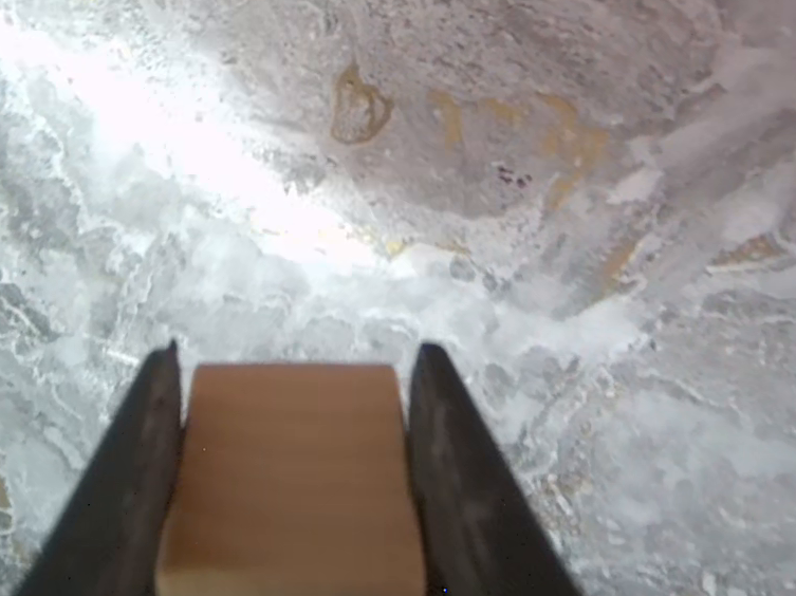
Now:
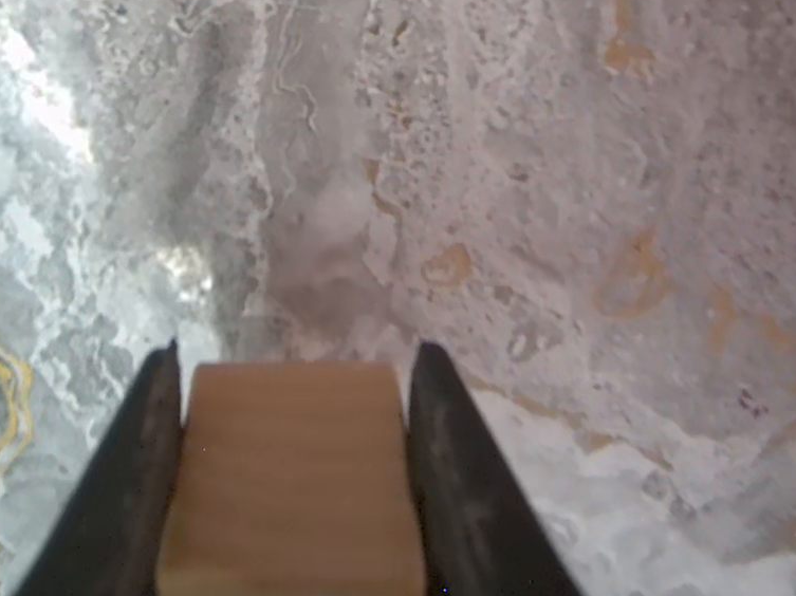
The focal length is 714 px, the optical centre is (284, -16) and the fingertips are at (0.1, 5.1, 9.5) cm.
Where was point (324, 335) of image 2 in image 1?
[143, 229]
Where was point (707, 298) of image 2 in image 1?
[428, 102]
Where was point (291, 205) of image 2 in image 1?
[76, 142]
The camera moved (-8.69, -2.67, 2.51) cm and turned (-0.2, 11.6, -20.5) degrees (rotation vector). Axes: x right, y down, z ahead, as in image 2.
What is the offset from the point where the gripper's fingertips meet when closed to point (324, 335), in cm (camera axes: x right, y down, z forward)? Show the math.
Match in image 1: (143, 229)
Lens distortion: small
Corrected for the turn = (143, 229) rotated by (0.2, -11.6, 20.5) degrees = (-97, 148)
Parallax in x = -97 − 324 = -421 px
Pixels from centre = -97 − 284 = -381 px
Depth = (focal length × move right − pixels from centre × move ahead) ÷ parallax = (714 × (-8.69) − (-381) × 2.51) ÷ (-421) = (-6204.66 − (-956.31)) ÷ (-421) = -5248.35 ÷ (-421) = 12.5 cm
Right of the camera ≈ 0.7 cm
Down from the camera ≈ 5.7 cm
From the fingertips = (right, down, depth) − fingertips = (0.7, 5.7, 12.5) − (0.1, 5.1, 9.5) = (0.6, 0.6, 3.0) cm
Between the fingers? no
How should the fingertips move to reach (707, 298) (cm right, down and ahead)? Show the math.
Match in image 1: (428, 102)
Lens distortion: small
Corrected for the turn = (428, 102) rotated by (0.2, -11.6, 20.5) degrees = (236, 115)
Parallax in x = 236 − 707 = -471 px
Pixels from centre = 236 − 284 = -48 px
Depth = (focal length × move right − pixels from centre × move ahead) ÷ parallax = (714 × (-8.69) − (-48) × 2.51) ÷ (-471) = (-6204.66 − (-120.48)) ÷ (-471) = -6084.18 ÷ (-471) = 12.9 cm
Right of the camera ≈ 7.7 cm
Down from the camera ≈ 5.3 cm
From the fingertips = (right, down, depth) − fingertips = (7.7, 5.3, 12.9) − (0.1, 5.1, 9.5) = (7.6, 0.2, 3.4) cm
Between the fingers? no
